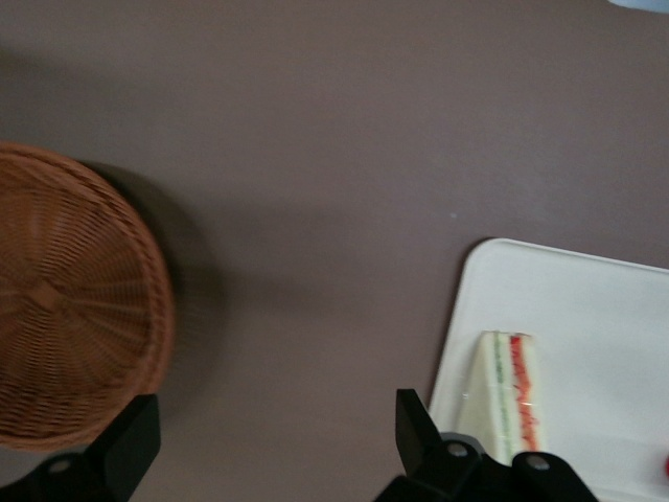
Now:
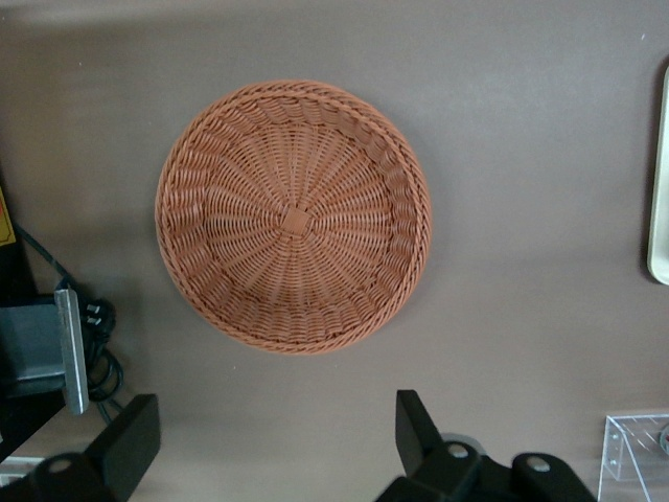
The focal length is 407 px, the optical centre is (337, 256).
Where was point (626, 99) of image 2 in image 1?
[429, 271]
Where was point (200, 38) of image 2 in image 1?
out of view
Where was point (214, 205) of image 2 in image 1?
out of view
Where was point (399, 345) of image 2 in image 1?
hidden
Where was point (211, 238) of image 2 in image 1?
out of view
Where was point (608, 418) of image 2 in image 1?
out of view
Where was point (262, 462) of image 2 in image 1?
out of view
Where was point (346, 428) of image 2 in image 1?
out of view
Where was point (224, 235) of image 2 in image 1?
out of view
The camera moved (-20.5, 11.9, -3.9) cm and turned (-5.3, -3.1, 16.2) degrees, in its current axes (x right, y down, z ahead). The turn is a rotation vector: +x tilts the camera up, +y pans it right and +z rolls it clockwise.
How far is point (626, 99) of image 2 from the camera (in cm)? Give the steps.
In image 1: (429, 271)
Lens distortion: small
Without the rotation = (429, 271) rotated by (5.3, 3.1, -16.2) degrees = (448, 204)
Parallax in x = 448 - 626 = -178 px
Pixels from centre = 448 - 337 = 111 px
Depth = (focal length · move right - pixels from centre · move ahead) / parallax = (407 · (-20.5) - 111 · (-3.9)) / (-178) = (-8343.5 - (-432.9)) / (-178) = -7910.6 / (-178) = 44.4 cm
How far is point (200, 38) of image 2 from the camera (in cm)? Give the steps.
In image 1: out of view, so can't triangulate
Estimated depth ≈ 43.6 cm
